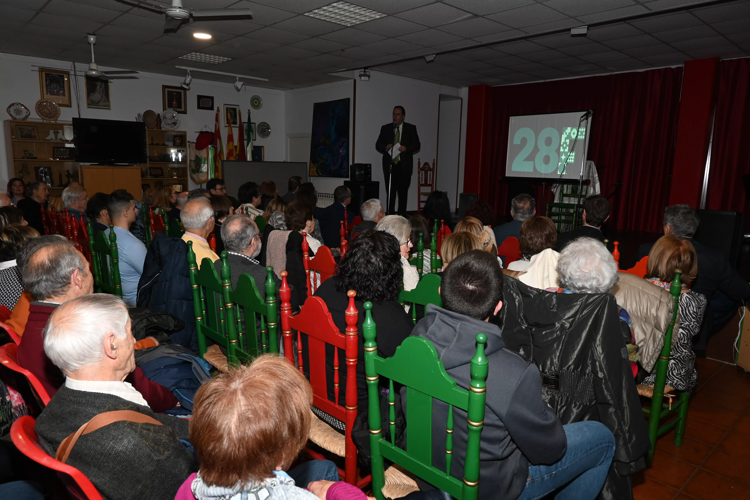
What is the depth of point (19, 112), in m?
6.86
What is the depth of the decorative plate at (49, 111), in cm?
694.1
